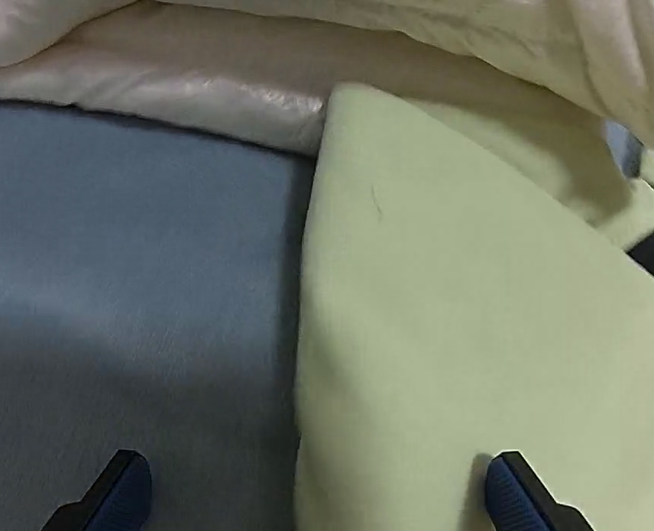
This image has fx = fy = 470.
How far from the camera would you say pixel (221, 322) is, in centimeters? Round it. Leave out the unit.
13
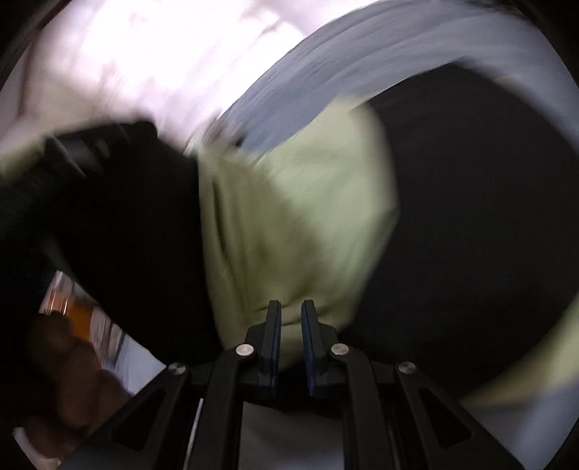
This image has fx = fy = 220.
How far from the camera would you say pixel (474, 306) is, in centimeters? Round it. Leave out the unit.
8
